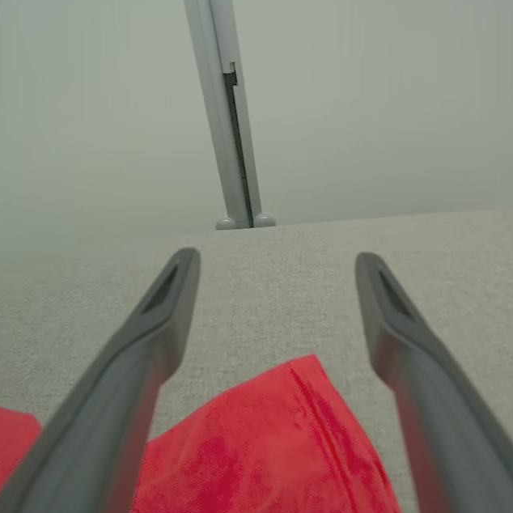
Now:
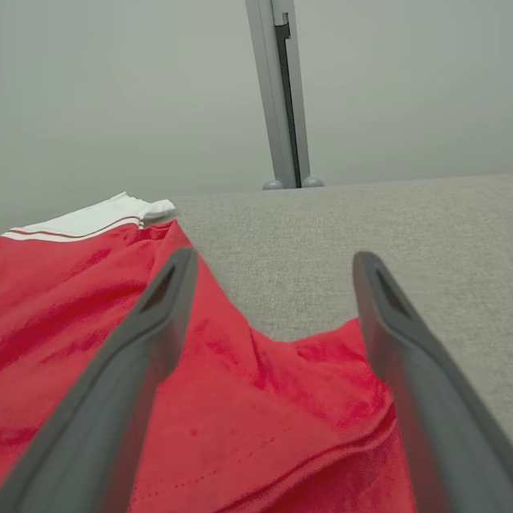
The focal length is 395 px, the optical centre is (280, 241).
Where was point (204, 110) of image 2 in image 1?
[155, 150]
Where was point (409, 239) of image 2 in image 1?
[337, 280]
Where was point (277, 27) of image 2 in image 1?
[224, 75]
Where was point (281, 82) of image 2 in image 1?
[230, 124]
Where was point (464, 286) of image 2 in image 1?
hidden
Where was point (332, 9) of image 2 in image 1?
[275, 58]
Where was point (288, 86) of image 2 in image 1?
[237, 128]
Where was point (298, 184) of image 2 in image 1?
[250, 221]
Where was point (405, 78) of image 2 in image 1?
[346, 122]
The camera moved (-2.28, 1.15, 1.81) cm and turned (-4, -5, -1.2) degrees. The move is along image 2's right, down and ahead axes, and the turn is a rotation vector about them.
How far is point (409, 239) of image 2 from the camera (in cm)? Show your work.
Same point in image 1: (337, 280)
Lens distortion: small
With the camera's turn undone = (337, 280) rotated by (4, 5, 1.2) degrees = (372, 254)
Disparity in x = 372 - 409 = -37 px
Pixels from centre = 372 - 280 = 92 px
Depth = (focal length * move right - pixels from centre * move ahead) / disparity = (395 * (-2.28) - 92 * 1.81) / (-37) = (-900.6 - 166.52) / (-37) = -1067.12 / (-37) = 28.8 cm
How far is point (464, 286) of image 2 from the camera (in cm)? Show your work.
Same point in image 1: hidden, so can't triangulate
Depth by eye: about 23.7 cm
